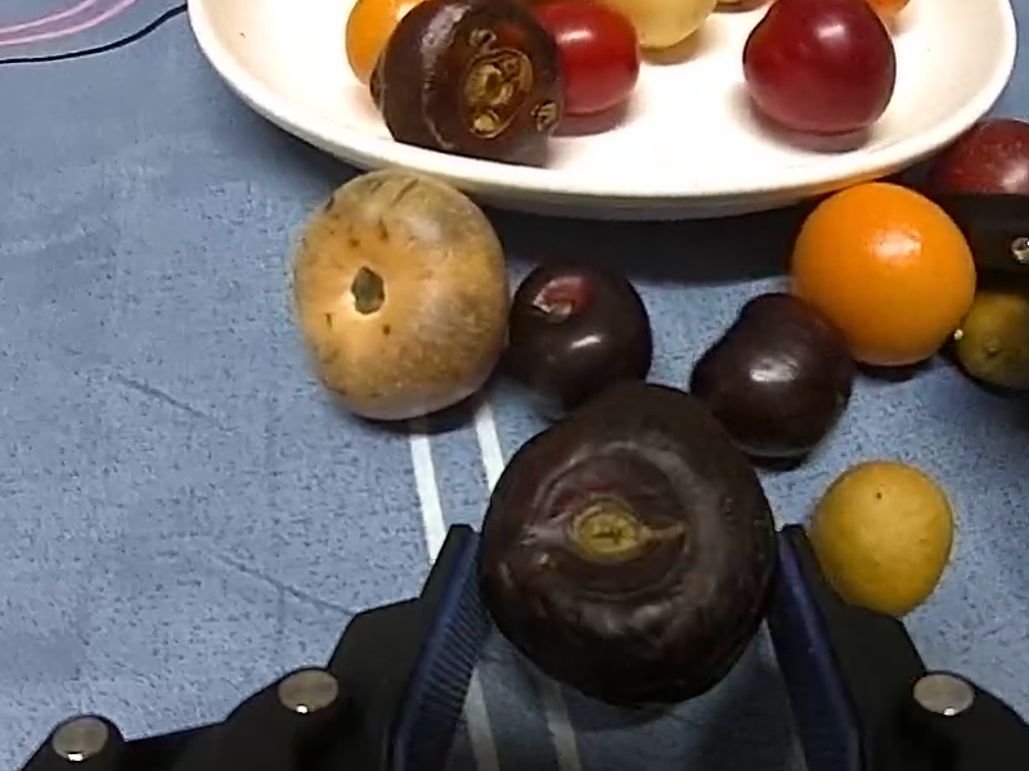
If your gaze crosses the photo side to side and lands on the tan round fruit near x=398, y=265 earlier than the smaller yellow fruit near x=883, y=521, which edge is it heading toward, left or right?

right

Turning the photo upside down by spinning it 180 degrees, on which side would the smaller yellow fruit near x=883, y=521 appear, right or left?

left

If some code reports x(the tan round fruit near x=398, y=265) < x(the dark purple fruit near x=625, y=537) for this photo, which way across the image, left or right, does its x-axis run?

right

